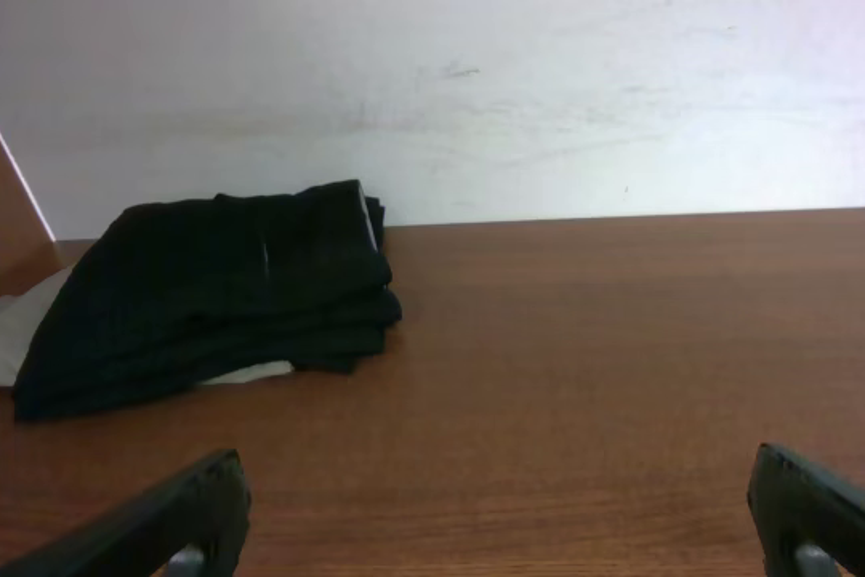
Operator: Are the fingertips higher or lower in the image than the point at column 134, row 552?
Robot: Higher
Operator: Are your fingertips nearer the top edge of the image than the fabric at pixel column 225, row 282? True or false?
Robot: False
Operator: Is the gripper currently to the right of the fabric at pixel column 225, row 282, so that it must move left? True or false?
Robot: True
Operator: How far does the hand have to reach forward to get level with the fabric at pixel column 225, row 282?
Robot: 30.3cm
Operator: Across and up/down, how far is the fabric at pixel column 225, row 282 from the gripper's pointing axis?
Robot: Left: 22.3cm / down: 10.5cm
